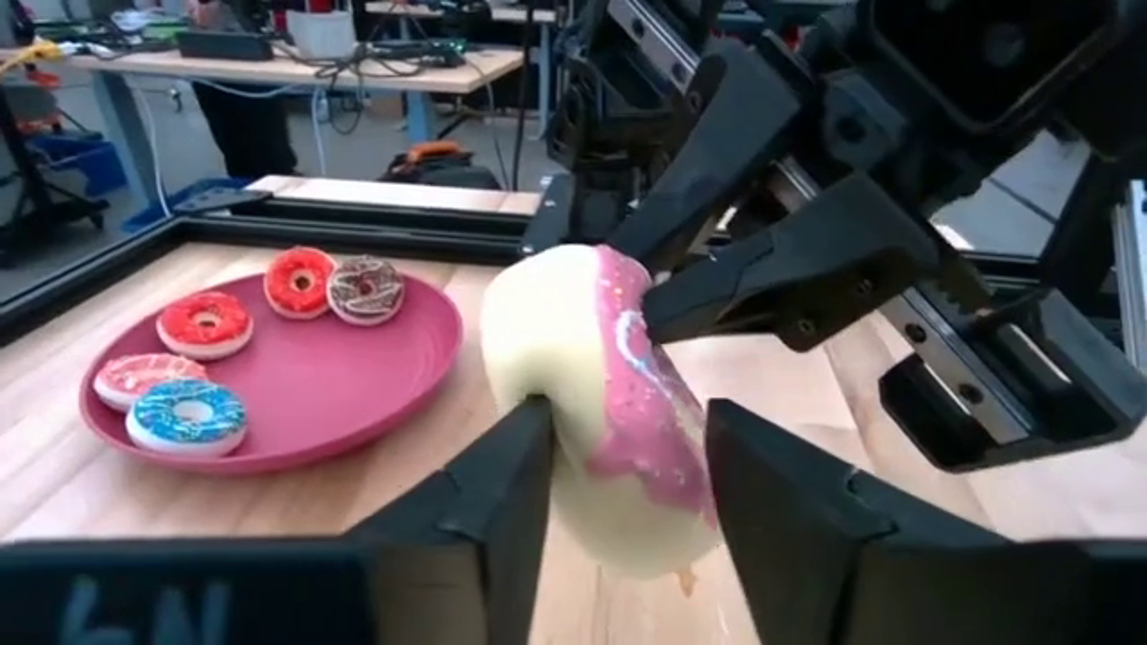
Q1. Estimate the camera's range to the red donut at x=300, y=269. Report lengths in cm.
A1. 39.5 centimetres

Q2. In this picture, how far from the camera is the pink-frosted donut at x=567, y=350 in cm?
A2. 11.2 centimetres

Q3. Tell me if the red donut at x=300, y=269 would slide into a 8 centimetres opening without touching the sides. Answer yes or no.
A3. yes

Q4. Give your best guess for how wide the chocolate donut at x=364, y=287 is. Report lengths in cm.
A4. 4.8 centimetres

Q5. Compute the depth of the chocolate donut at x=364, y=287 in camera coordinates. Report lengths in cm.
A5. 39.0 centimetres

